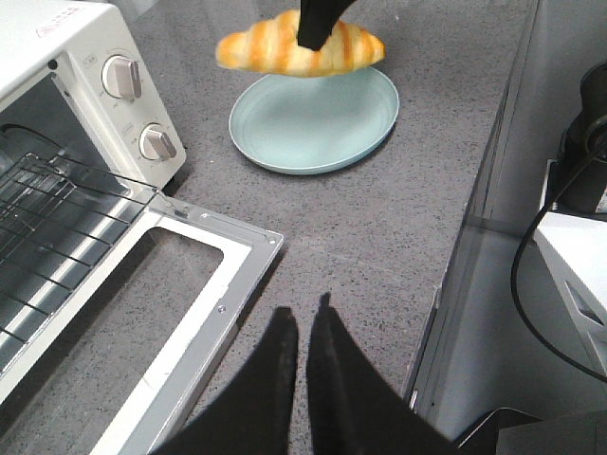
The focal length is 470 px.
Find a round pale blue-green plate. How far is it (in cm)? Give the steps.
Position in the image: (294, 125)
Edges: (229, 129), (397, 116)
Size in pixels = √((397 − 229)² + (129 − 116)²) = 169 px
True size ≈ 19.2 cm
Depth = focal length × true size / size in pixels = 470 × 19.2 / 169 = 53.4 cm
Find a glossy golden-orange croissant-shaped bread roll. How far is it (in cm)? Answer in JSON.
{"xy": [266, 47], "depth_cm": 42.1}
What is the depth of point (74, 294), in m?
0.398
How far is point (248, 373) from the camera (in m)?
0.081
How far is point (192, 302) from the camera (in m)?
0.425
